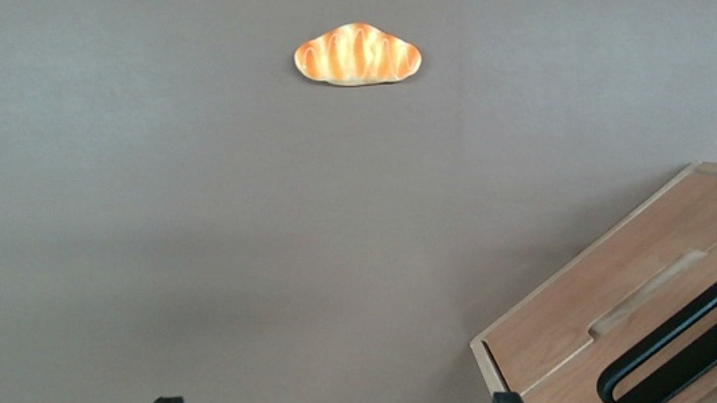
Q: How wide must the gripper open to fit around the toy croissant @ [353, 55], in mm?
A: 66 millimeters
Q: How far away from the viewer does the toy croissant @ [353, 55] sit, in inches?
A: 22.1 inches
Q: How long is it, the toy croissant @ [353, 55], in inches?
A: 5.3 inches
